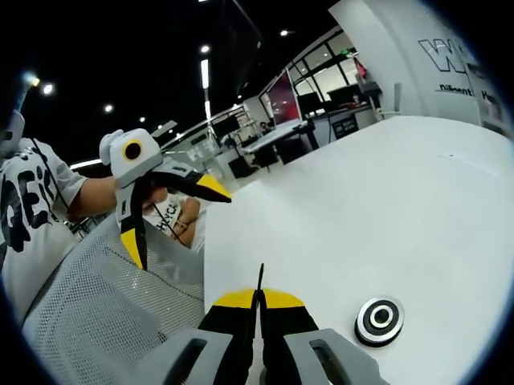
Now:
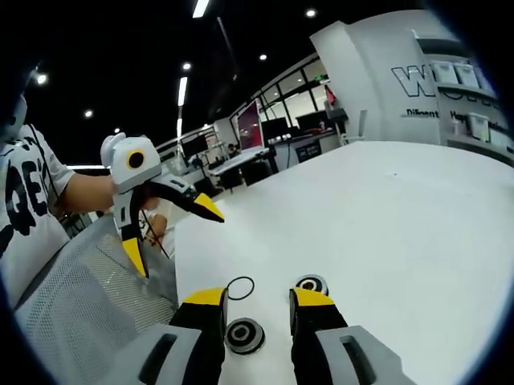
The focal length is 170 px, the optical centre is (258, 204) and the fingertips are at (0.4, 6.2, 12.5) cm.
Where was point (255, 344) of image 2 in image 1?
out of view
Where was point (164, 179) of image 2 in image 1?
[166, 167]
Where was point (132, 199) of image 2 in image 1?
[133, 191]
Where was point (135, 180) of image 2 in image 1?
[135, 172]
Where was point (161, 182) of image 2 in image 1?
[163, 170]
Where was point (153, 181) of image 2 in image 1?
[155, 171]
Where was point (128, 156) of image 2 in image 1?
[123, 148]
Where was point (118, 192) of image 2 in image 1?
[119, 186]
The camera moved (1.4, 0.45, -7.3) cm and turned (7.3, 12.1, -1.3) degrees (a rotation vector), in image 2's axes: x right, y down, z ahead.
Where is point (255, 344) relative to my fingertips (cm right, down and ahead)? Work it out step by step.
In image 1: out of view, so can't triangulate
Depth by eye ~ 12.1 cm
Right of the camera ~ -0.3 cm
Down from the camera ~ 13.4 cm
Offset = (right, down, depth) - fingertips = (-0.3, 13.4, 12.1) - (0.4, 6.2, 12.5) = (-0.7, 7.2, -0.4) cm
Between the fingers? no
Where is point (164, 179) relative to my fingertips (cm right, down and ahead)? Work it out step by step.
In image 1: (166, 167)
Lens distortion: too large to triangulate
Depth by eye ~ 22.4 cm
Right of the camera ~ -14.1 cm
Down from the camera ~ -3.8 cm
Offset = (right, down, depth) - fingertips = (-14.1, -3.8, 22.4) - (0.4, 6.2, 12.5) = (-14.5, -10.0, 9.9) cm
Between the fingers? no
